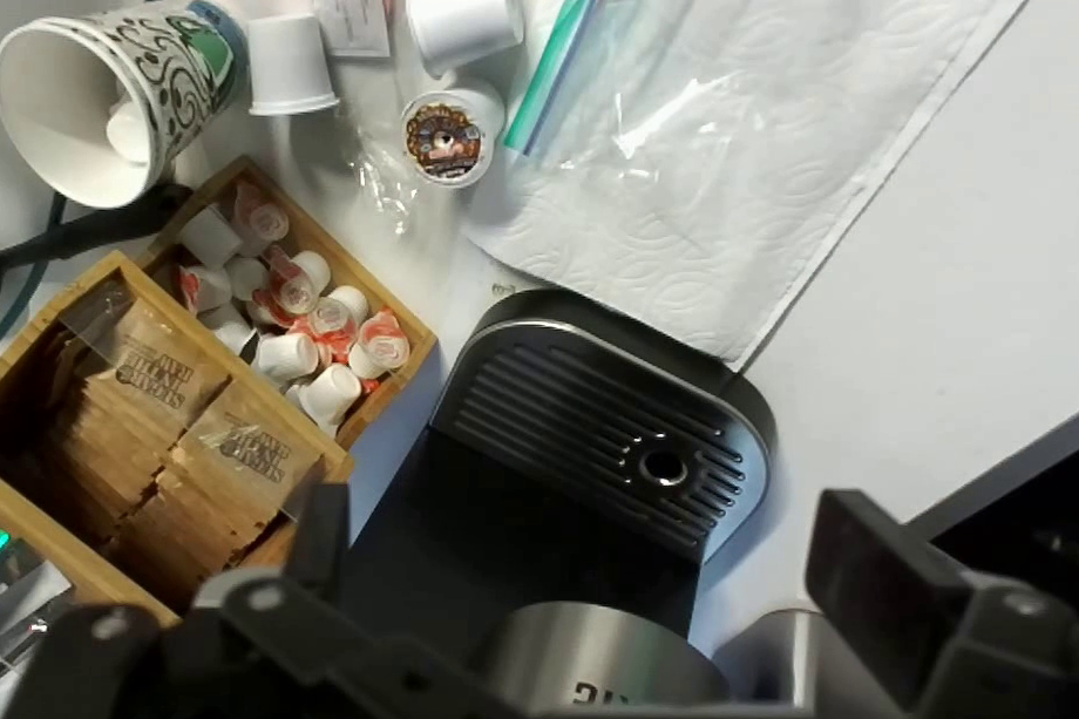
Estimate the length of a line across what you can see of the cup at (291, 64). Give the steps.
Actual size ≈ 4.0 cm
Endpoints: (251, 68), (326, 61)
Apparent size = √((326 - 251)² + (68 - 61)²) = 75 px
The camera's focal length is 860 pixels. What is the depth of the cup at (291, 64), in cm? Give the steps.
Distance = focal length · actual size / apparent size = 860 · 4.0 / 75 = 45.9 cm
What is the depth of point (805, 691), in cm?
55.0
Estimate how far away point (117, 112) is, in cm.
44.3
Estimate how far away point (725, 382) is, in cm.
48.9
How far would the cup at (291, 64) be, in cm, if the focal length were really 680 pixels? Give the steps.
Distance = focal length · actual size / apparent size = 680 · 4.0 / 75 = 36.3 cm
